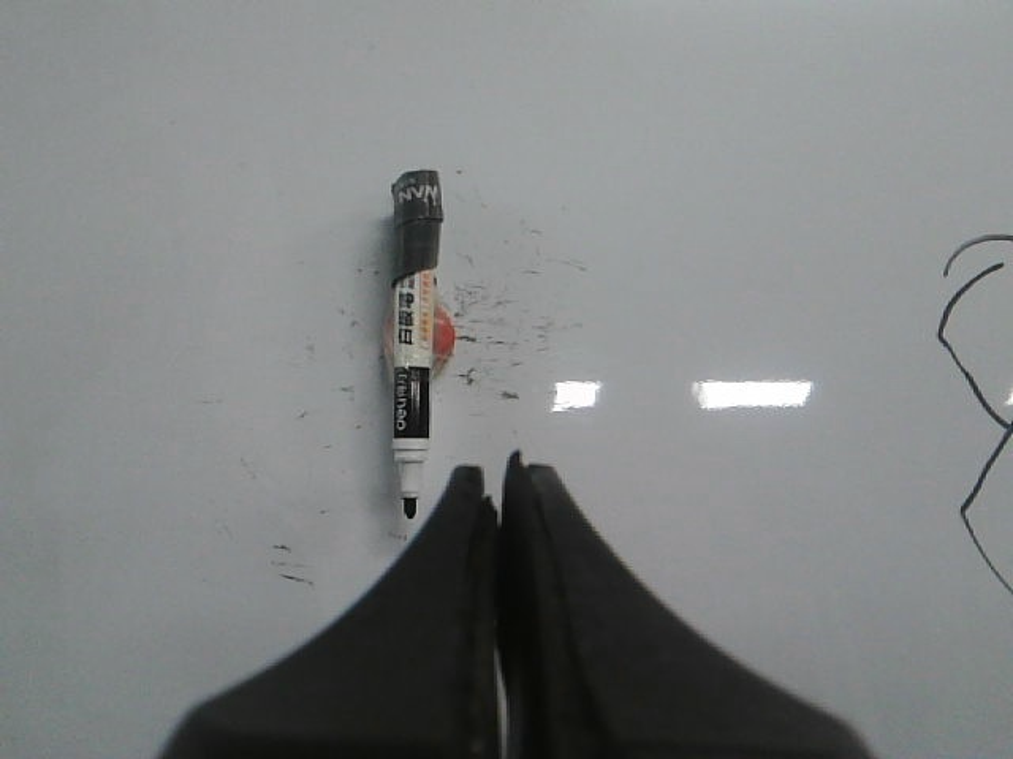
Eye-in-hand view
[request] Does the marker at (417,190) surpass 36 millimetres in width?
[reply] No.
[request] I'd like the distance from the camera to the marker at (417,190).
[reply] 31.1 centimetres.
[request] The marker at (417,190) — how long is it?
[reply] 13.0 centimetres.
